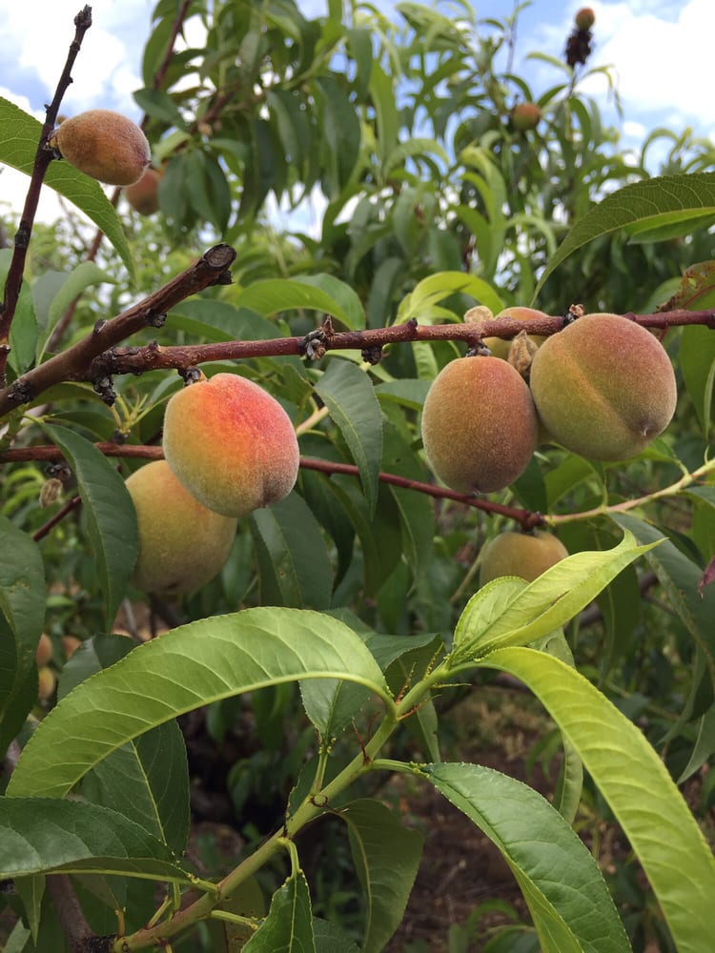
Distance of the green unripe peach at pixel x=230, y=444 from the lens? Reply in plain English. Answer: The green unripe peach at pixel x=230, y=444 appears at a camera distance of 39.5 centimetres.
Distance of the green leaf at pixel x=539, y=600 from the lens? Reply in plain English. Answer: The green leaf at pixel x=539, y=600 appears at a camera distance of 32.9 centimetres.
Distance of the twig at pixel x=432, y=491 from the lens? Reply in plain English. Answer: The twig at pixel x=432, y=491 appears at a camera distance of 49.9 centimetres.
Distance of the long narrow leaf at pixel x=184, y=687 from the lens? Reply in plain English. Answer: The long narrow leaf at pixel x=184, y=687 appears at a camera distance of 32.1 centimetres.
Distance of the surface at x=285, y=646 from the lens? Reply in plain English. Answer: The surface at x=285, y=646 appears at a camera distance of 32.2 centimetres.
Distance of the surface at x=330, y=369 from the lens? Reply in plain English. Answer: The surface at x=330, y=369 appears at a camera distance of 45.8 centimetres.
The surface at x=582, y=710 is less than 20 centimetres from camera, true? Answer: No
